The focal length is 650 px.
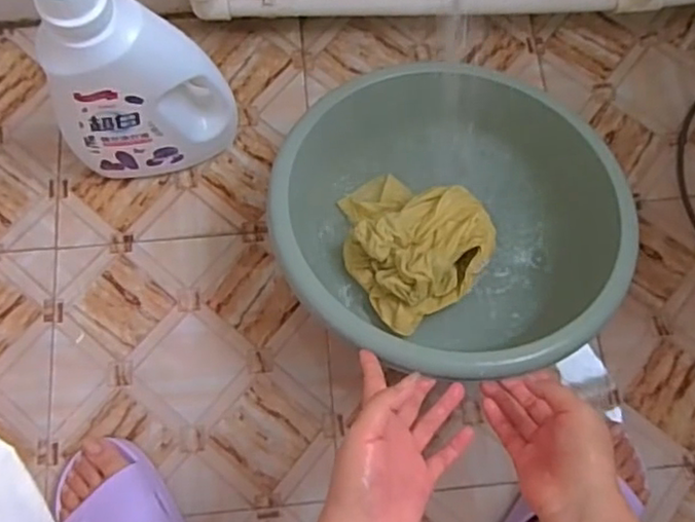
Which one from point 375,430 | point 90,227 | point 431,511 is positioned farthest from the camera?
point 90,227

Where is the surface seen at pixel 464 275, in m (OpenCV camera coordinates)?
(0.121, 0.015, 0.675)

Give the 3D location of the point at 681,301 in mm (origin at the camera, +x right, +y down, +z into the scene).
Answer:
(376, 46, 731)

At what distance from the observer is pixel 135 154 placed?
0.70 m

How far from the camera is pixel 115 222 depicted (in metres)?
0.74

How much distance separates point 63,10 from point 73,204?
0.28m

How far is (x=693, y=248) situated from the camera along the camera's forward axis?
749mm

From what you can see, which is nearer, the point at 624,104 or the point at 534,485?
the point at 534,485

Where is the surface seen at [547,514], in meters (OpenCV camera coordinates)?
(0.134, 0.170, 0.436)

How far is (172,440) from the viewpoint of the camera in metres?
0.68

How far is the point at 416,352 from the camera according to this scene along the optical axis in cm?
54.3

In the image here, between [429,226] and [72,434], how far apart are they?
42.9 cm

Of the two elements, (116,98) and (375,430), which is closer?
(375,430)

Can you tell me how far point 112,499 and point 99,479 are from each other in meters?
0.04

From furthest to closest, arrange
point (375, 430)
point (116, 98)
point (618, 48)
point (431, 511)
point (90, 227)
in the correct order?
point (618, 48) → point (90, 227) → point (431, 511) → point (116, 98) → point (375, 430)

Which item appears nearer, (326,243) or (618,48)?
(326,243)

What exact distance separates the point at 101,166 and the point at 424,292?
1.251ft

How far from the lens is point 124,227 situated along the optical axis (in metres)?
0.74

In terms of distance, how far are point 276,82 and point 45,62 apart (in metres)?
0.29

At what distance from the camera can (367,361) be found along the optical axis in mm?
526

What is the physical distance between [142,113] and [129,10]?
0.341ft

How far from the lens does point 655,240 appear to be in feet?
2.47

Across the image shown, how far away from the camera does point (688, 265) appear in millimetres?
743
